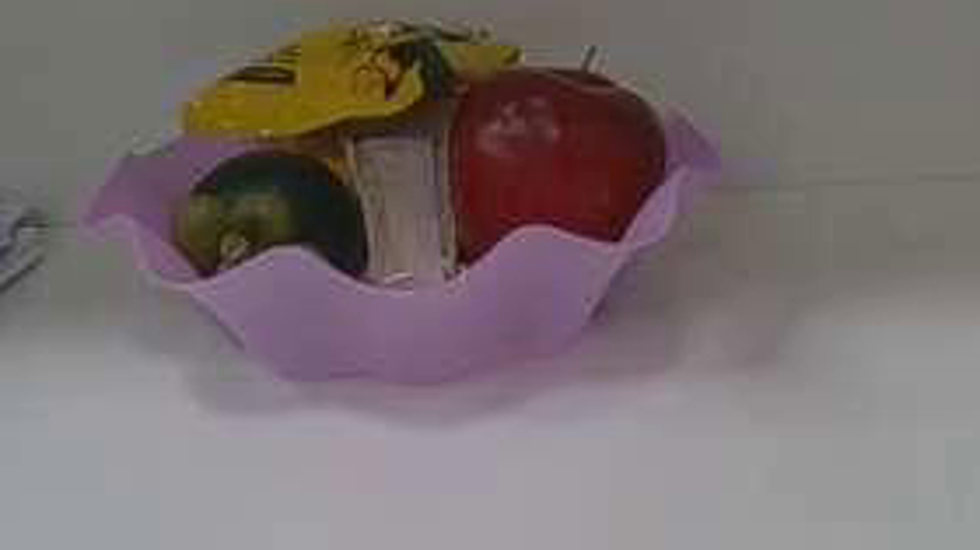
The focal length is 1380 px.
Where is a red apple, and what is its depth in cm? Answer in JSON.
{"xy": [558, 148], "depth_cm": 46.2}
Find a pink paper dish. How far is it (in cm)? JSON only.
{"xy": [316, 324], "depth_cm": 43.0}
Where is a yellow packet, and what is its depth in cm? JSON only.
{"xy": [348, 71], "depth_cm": 48.0}
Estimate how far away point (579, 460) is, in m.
0.410
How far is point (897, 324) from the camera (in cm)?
48.0
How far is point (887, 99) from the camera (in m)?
0.591
